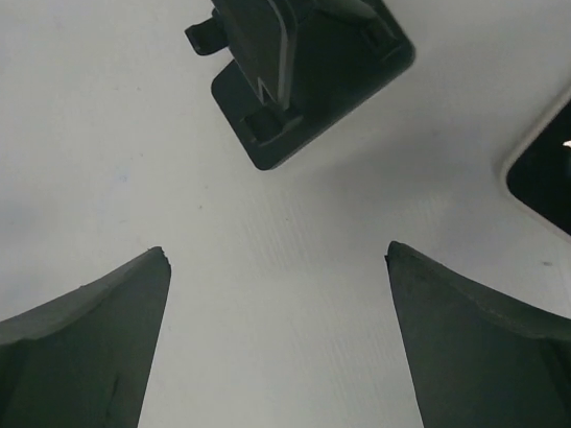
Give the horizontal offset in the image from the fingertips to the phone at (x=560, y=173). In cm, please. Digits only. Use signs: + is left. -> -12.6
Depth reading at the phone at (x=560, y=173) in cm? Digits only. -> 18.0
